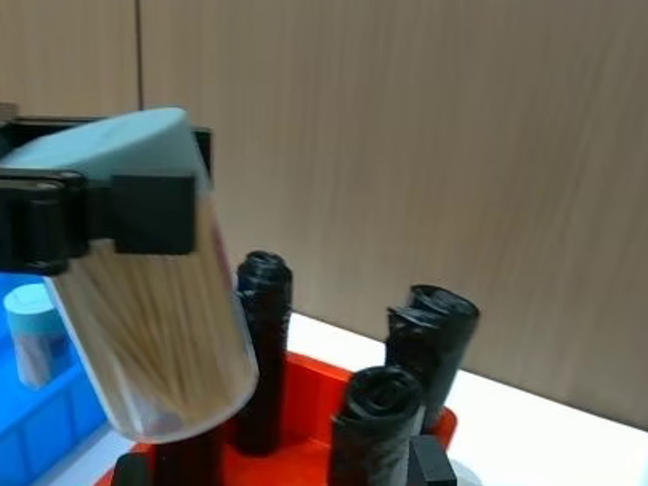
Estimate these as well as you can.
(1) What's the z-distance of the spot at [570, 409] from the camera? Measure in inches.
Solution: Approximately 23.1 in.
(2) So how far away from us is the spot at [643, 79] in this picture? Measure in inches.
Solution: Approximately 18.9 in.
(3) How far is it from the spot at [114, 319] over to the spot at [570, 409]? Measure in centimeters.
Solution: Approximately 52.8 cm.
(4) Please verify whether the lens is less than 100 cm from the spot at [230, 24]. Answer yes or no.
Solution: Yes.
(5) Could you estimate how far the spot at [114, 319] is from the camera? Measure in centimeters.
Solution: Approximately 15.5 cm.
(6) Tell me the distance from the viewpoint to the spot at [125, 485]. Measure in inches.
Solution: Approximately 5.6 in.
